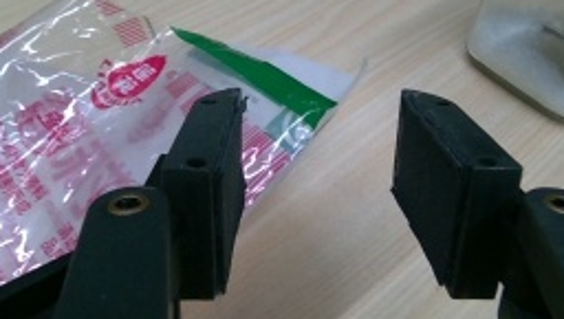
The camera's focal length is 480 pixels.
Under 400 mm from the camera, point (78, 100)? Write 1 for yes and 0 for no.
1
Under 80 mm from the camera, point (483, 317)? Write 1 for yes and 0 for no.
0
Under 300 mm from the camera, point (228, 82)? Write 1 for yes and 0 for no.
1
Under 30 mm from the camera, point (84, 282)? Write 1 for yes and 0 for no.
0
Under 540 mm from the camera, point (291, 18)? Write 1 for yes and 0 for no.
1
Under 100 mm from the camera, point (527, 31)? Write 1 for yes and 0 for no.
0
